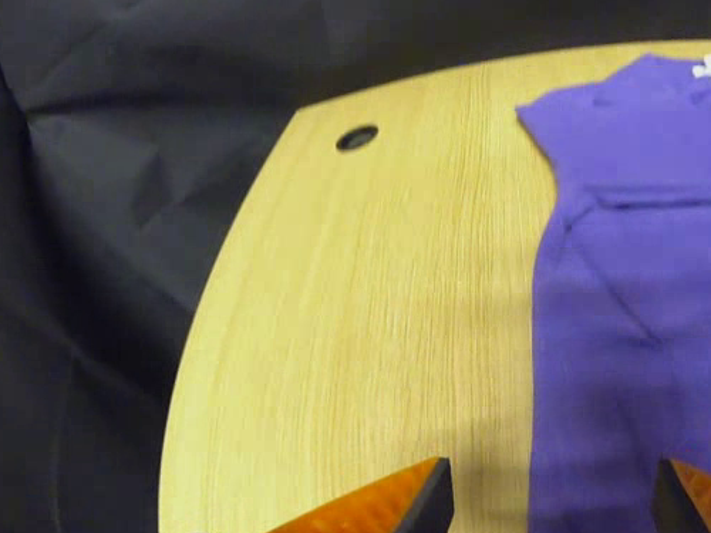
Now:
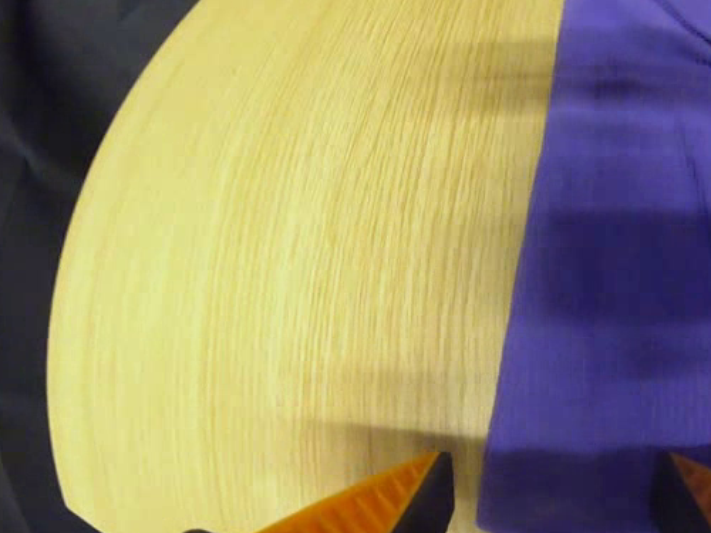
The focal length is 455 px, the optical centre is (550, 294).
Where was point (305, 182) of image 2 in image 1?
[371, 436]
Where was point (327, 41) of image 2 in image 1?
[359, 311]
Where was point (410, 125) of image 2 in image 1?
[439, 396]
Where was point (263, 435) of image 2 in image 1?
out of view
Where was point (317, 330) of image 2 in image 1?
out of view
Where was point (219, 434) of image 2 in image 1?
out of view
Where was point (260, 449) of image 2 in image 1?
out of view
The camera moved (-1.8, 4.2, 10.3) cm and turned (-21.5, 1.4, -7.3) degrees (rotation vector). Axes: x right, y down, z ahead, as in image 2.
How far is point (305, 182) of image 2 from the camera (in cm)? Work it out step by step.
Match in image 1: (371, 436)
Lens distortion: too large to triangulate
Depth ≈ 17.8 cm
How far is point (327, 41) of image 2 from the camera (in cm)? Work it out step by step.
Match in image 1: (359, 311)
Lens distortion: too large to triangulate
Depth ≈ 20.4 cm
